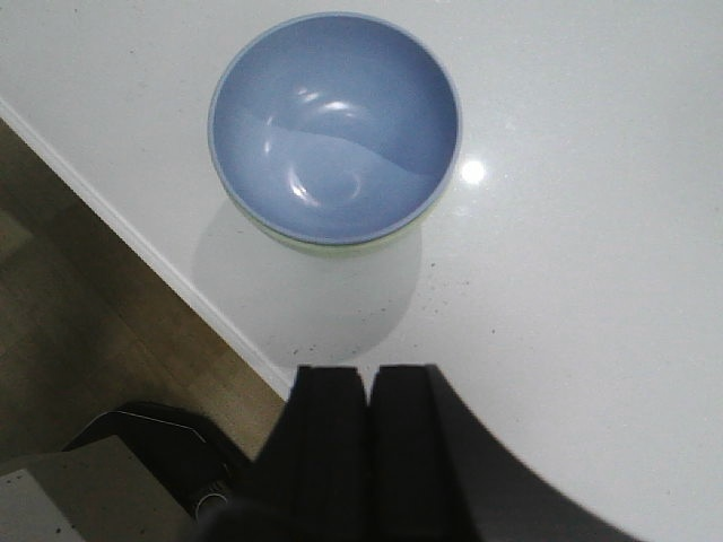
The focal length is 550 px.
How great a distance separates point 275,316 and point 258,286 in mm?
22

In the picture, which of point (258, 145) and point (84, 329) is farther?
point (84, 329)

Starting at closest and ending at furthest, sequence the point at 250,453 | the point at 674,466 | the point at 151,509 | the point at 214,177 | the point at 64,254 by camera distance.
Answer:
1. the point at 674,466
2. the point at 214,177
3. the point at 151,509
4. the point at 250,453
5. the point at 64,254

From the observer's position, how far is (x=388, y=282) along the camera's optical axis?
0.339m

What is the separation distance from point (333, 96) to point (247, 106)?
55 millimetres

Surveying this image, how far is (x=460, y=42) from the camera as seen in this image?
0.412 metres

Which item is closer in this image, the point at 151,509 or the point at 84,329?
the point at 151,509

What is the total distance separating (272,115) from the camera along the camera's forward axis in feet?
1.092

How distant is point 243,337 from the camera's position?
0.325 m

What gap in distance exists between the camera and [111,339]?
1069 millimetres

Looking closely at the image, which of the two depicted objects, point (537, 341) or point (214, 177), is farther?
point (214, 177)

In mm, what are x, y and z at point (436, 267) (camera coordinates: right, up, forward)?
(49, -6, 343)

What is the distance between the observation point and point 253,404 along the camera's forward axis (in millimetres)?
1023

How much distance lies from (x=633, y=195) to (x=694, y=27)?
0.530ft

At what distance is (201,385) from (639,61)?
2.904 ft

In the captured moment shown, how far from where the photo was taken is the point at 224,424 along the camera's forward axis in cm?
100.9

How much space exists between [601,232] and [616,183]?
38 mm

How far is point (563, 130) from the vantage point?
0.383 m

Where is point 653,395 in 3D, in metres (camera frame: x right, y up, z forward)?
(0.166, -0.077, 0.315)

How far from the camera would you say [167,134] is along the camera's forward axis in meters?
0.377

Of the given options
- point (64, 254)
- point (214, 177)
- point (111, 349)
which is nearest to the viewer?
point (214, 177)

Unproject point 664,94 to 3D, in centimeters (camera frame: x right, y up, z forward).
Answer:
(21.6, 11.5, 39.5)

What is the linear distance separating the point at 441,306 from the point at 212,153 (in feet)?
0.515
